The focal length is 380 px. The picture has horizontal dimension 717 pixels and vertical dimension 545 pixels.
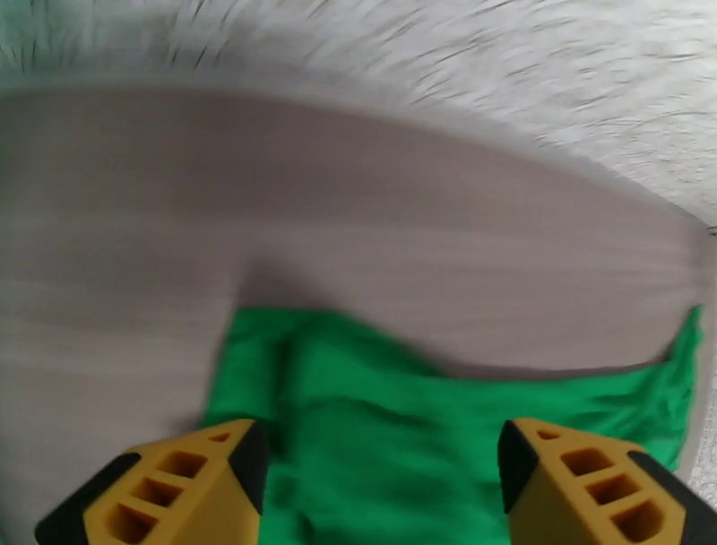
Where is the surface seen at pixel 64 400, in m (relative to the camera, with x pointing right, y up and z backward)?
(-0.118, -0.051, -0.099)

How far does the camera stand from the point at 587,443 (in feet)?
0.22

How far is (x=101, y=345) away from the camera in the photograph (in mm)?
110

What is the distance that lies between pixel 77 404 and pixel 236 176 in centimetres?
11.4

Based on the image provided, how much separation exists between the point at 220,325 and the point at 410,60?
0.14 meters

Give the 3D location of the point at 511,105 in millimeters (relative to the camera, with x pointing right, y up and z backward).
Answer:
(83, 95, -192)

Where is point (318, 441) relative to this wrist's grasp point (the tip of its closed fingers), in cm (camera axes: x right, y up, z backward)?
(-2.3, -2.3, -5.2)

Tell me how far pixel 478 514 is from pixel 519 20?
0.25 metres

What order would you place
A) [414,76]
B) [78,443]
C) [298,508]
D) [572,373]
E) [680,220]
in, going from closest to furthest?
1. [78,443]
2. [298,508]
3. [414,76]
4. [572,373]
5. [680,220]

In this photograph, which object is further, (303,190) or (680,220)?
(680,220)

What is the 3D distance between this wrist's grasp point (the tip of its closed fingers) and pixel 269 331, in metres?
0.07

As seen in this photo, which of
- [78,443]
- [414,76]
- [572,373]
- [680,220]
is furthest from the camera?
[680,220]

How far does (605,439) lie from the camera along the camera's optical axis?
6.7 centimetres

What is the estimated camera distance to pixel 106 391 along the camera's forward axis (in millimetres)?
109

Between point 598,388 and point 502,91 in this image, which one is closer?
point 502,91

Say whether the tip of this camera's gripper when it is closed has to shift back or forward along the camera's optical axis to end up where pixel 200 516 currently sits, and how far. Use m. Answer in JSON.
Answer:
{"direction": "back", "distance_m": 0.038}

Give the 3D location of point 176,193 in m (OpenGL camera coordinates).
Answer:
(-0.074, 0.029, -0.128)

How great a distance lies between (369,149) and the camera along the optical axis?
166mm

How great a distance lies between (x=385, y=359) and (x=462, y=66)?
0.14m

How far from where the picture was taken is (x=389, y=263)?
0.543ft

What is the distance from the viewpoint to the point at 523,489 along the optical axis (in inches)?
2.84

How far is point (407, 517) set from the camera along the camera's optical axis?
156mm

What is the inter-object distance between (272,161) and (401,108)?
0.242 ft

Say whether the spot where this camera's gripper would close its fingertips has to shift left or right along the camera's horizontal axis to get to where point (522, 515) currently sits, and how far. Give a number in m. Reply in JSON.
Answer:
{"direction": "right", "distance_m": 0.035}

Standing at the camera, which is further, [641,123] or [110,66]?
[641,123]

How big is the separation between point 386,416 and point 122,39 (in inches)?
8.26

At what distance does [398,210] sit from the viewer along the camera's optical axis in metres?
0.17
